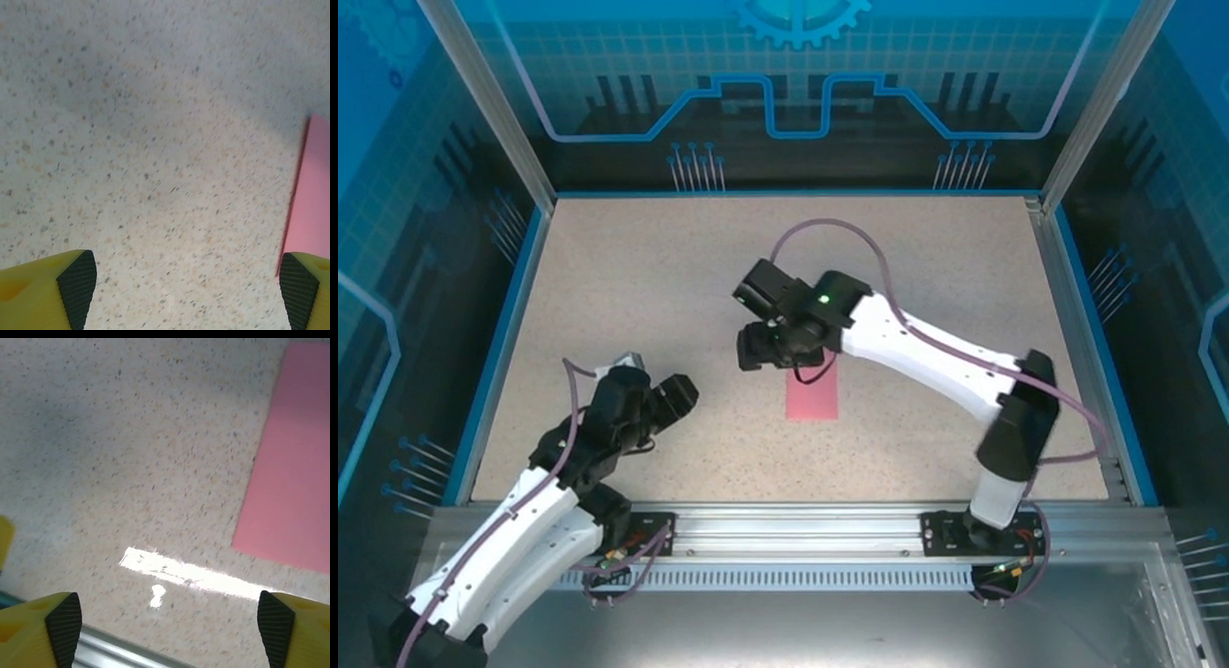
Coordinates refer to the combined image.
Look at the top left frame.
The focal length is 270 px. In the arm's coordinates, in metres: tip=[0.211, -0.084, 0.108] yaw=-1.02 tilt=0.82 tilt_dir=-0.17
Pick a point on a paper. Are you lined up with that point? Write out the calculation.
Paper: pixel (314, 192)
Going straight down, the gripper lands at: (99, 230)
Offset right in the picture ~ 0.250 m
Offset up in the picture ~ 0.026 m
Picture right, in the arm's axes = (cos(yaw), sin(yaw)) = (cos(-1.02), sin(-1.02)) = (0.523, -0.852)
Picture up, in the arm's axes = (-sin(yaw), cos(yaw)) = (0.852, 0.523)
Move = offset right * picture right + offset up * picture up = 0.250 * (0.523, -0.852) + 0.026 * (0.852, 0.523) = (0.153, -0.199) m
New position = tip + move = (0.211, -0.084) + (0.153, -0.199) = (0.364, -0.283) m
Length of the move = sqrt(0.153**2 + (-0.199)**2) = 0.251 m
Lined up (within 0.02 m)? 0.251 >= 0.02, so no
